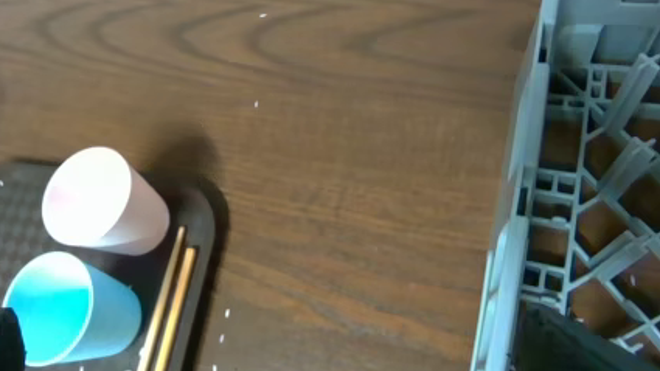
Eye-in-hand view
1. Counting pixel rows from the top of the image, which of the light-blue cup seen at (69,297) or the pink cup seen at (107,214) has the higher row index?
the light-blue cup
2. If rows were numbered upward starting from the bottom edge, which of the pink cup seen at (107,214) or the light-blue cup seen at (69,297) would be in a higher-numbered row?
the pink cup
